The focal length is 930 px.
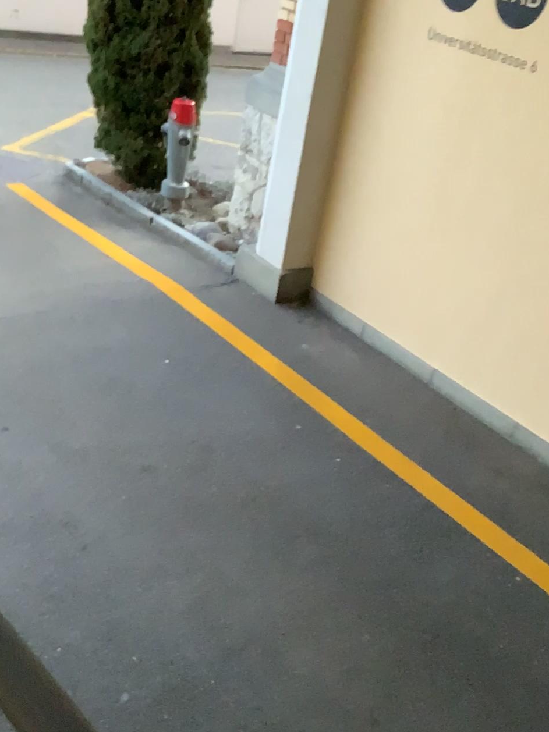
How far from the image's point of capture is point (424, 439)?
471cm

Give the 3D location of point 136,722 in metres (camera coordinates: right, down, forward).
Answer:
(-0.43, 1.12, 2.87)

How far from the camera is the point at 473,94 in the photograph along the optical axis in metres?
4.89

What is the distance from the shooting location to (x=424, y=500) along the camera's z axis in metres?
4.25

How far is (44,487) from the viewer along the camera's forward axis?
152 inches

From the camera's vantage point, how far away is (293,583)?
11.9 feet

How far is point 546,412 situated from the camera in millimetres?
4745

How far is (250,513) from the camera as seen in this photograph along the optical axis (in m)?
3.97

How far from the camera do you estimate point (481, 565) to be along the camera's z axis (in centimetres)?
390

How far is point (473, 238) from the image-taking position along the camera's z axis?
4.96 metres

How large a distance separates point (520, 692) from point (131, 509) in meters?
1.66

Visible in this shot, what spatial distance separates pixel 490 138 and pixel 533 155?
0.31 m

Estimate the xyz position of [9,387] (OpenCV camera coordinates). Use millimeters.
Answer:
(-1300, 103, 4535)

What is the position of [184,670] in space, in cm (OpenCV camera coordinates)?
(-30, 103, 310)
